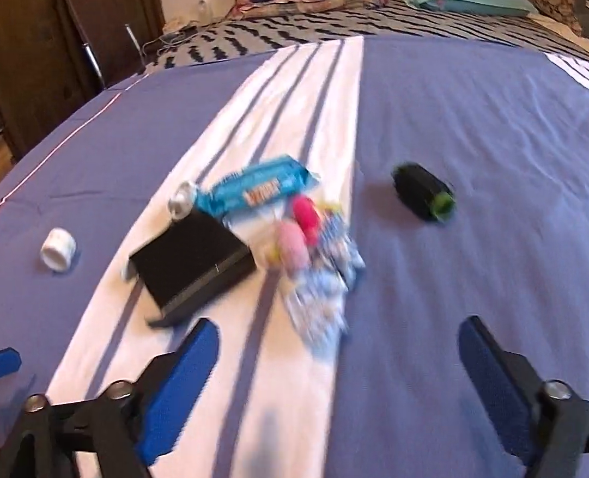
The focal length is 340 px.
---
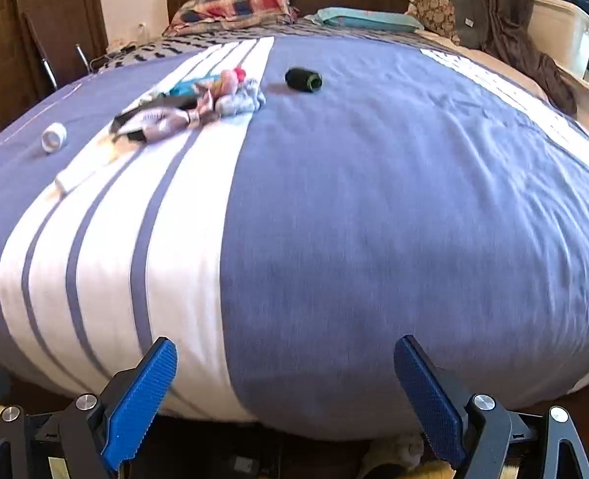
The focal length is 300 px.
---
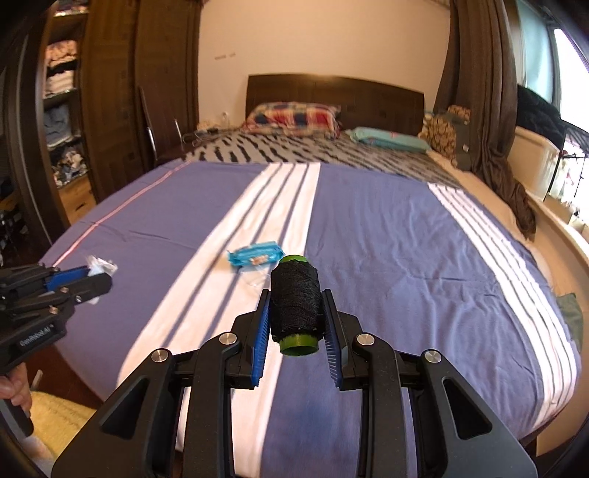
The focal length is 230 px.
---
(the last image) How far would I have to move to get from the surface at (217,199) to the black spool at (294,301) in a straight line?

0.546m

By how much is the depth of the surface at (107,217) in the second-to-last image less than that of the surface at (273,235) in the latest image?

0.282m

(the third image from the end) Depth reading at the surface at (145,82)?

0.732m

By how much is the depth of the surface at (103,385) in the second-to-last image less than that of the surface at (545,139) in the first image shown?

0.108m

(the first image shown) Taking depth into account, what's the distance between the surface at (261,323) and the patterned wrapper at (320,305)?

0.038m

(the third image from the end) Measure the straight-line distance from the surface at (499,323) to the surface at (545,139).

0.267m

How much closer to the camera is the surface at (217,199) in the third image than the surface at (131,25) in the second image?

0.861m

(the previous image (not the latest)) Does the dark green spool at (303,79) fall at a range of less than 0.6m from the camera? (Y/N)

Y

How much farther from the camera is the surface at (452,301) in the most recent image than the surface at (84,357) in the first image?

0.116m

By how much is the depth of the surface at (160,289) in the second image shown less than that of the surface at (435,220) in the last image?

0.406m

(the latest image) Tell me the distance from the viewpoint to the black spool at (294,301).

0.108m

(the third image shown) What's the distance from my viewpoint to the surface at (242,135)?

1.399m

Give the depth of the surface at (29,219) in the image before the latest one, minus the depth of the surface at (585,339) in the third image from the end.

0.054m

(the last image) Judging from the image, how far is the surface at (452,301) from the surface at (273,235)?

0.361m

